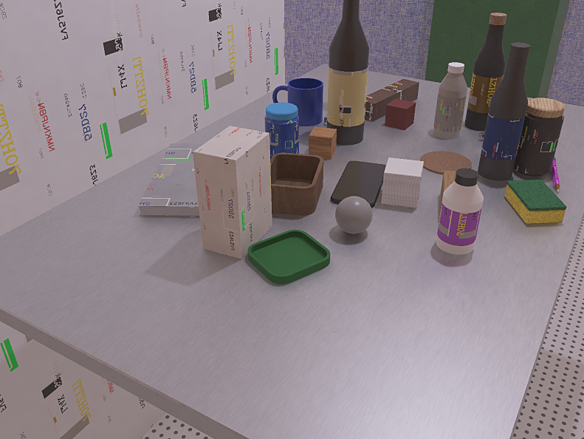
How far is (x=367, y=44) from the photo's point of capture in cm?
107.0

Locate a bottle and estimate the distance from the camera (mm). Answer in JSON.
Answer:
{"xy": [486, 74], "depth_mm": 1145}

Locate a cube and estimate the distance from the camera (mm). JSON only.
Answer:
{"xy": [400, 114], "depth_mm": 1202}

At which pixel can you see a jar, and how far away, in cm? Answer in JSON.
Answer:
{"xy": [539, 137], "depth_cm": 98.6}

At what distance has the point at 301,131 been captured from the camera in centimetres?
120.9

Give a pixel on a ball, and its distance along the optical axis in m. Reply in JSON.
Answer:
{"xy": [354, 214], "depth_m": 0.836}

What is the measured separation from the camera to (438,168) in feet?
3.449

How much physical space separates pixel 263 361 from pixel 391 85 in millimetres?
877

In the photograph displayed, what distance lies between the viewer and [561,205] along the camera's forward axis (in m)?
0.883

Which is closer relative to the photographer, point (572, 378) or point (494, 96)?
point (494, 96)

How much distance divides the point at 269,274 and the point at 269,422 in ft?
0.767

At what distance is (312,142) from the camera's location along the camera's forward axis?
1.086 metres

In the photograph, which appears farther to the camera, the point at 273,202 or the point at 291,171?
the point at 291,171

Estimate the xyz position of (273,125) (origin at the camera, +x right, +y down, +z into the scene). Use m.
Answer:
(-0.034, -0.173, 1.051)

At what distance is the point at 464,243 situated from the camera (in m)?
0.813

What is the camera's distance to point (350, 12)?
3.400ft

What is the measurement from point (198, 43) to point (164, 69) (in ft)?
0.424

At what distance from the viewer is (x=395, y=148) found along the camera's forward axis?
44.62 inches

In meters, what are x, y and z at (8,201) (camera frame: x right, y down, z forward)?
(-0.511, -0.033, 1.028)

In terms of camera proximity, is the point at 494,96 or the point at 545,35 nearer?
the point at 494,96

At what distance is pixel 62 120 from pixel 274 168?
16.77 inches
